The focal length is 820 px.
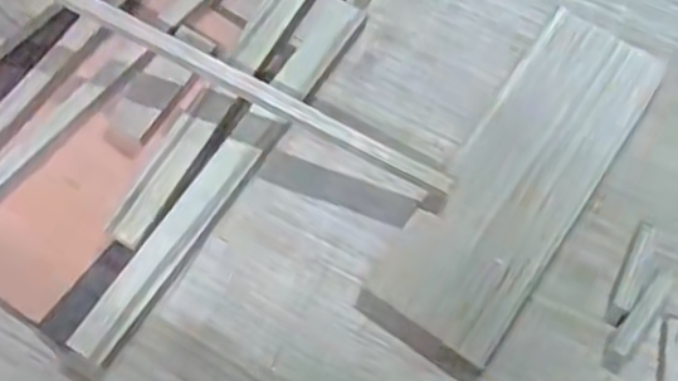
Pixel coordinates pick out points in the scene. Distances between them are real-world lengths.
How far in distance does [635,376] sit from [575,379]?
0.140 ft

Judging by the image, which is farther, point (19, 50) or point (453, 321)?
point (19, 50)

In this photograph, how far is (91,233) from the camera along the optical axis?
603mm

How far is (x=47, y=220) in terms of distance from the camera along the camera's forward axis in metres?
0.61

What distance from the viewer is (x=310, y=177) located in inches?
24.34

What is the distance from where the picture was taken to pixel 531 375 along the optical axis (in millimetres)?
578

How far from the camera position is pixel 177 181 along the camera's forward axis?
61.0 cm

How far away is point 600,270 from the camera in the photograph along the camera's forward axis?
23.58 inches

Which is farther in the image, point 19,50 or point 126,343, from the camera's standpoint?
point 19,50

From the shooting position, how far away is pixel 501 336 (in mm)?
584

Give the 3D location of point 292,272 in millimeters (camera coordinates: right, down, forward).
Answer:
(-34, 60, 605)

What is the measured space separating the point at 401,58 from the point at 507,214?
6.30 inches

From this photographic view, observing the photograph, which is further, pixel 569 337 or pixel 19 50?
pixel 19 50

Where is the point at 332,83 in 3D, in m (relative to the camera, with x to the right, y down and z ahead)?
(-0.005, -0.086, 0.652)

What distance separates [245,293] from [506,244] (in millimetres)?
194

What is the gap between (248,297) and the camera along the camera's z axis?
0.60 metres

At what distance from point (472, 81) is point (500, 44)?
41mm

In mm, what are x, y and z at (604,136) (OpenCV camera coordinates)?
(205, -42, 628)

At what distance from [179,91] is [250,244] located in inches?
5.29

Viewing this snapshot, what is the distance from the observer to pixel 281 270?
0.61 m

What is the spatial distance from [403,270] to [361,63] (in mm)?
177
